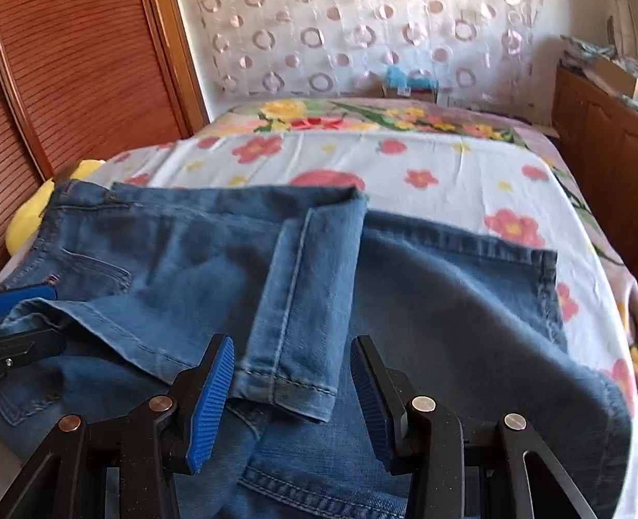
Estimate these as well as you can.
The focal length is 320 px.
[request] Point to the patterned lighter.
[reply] No patterned lighter in view, so I can't say.
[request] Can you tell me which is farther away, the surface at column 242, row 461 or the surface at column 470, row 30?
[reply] My answer is the surface at column 470, row 30.
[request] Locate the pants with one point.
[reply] column 423, row 303
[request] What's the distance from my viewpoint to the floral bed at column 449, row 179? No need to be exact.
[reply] The floral bed at column 449, row 179 sits about 0.27 metres away.
